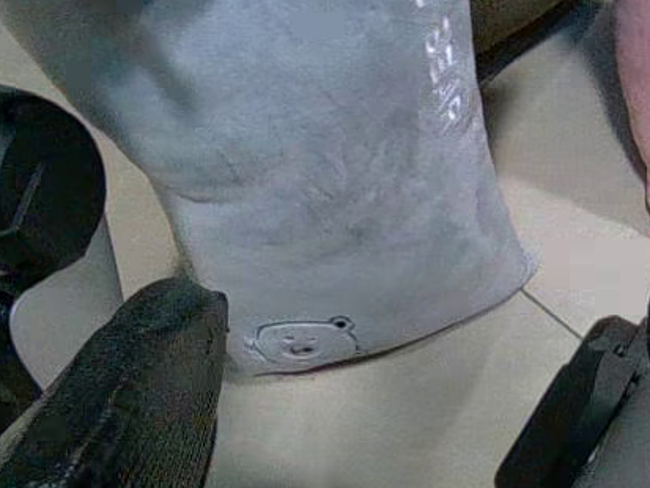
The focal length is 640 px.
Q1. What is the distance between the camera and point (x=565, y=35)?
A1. 63.6 centimetres.

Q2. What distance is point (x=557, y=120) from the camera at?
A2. 60.0 centimetres.

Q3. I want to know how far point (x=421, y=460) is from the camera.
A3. 50.7 centimetres.

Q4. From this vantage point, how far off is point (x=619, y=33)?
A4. 45.9 centimetres.

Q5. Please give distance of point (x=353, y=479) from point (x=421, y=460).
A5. 5.7 centimetres.

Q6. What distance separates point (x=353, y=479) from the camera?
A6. 51.4 centimetres.

